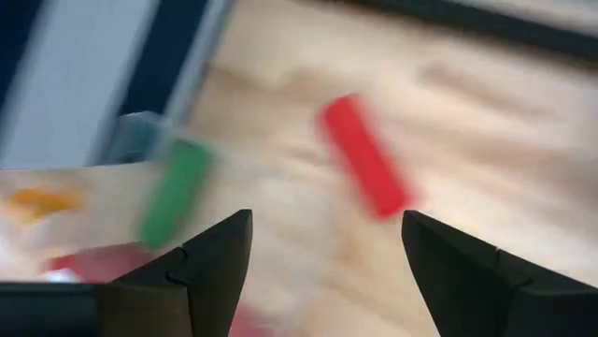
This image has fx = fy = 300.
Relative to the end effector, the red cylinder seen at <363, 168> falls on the right.
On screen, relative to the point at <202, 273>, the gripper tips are higher.
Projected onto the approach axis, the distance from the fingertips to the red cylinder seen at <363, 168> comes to 0.158 metres.
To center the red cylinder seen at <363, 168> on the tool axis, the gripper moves 0.047 metres to the right and 0.038 metres down.
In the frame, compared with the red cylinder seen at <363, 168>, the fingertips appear lower.
